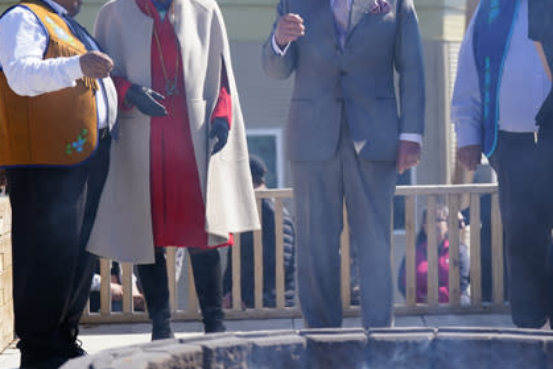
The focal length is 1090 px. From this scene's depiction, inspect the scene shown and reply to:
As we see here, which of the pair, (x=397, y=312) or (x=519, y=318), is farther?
(x=397, y=312)

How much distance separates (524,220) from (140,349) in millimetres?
1942

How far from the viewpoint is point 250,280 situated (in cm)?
645

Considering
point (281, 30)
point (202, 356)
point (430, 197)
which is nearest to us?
point (202, 356)

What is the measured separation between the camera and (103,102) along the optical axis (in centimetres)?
427

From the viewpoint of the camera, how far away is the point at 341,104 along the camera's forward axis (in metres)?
4.22

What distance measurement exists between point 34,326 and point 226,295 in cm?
218

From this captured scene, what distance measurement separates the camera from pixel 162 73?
14.3 feet

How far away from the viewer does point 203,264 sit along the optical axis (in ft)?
14.6

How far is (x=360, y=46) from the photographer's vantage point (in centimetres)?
423

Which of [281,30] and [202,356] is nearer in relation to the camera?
[202,356]

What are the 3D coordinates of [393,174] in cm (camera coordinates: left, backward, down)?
(-46, -427, -4)

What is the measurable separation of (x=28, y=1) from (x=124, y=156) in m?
0.72

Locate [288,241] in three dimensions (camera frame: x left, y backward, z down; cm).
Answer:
(-7, -647, 34)

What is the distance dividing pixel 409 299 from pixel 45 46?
9.12ft

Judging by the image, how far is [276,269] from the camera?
605cm

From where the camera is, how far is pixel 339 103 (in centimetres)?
422

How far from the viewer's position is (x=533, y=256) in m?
4.12

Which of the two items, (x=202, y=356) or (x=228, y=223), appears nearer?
(x=202, y=356)

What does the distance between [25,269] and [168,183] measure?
648 millimetres

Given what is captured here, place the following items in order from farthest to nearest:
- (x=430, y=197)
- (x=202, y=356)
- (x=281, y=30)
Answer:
(x=430, y=197)
(x=281, y=30)
(x=202, y=356)

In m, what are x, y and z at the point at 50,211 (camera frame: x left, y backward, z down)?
(0.88, -4.24, 0.10)

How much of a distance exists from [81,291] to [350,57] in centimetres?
147
